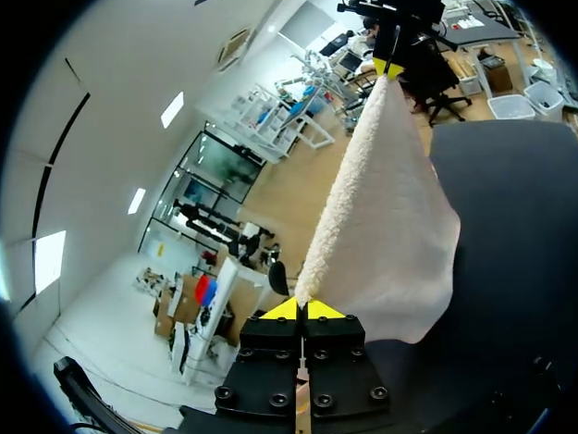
(1) How far apart, point to point, are the point at [149, 108] and the point at [391, 173]?
Options: 4.42 m | 1.80 m | 2.82 m
Solution: 2.82 m
(2) Camera-to-point at [280, 112] range?
Options: 1.87 m | 0.47 m | 0.94 m | 3.71 m
Solution: 3.71 m
(3) depth from camera for the point at [149, 108]
Options: 1.74 m | 3.72 m
Solution: 1.74 m
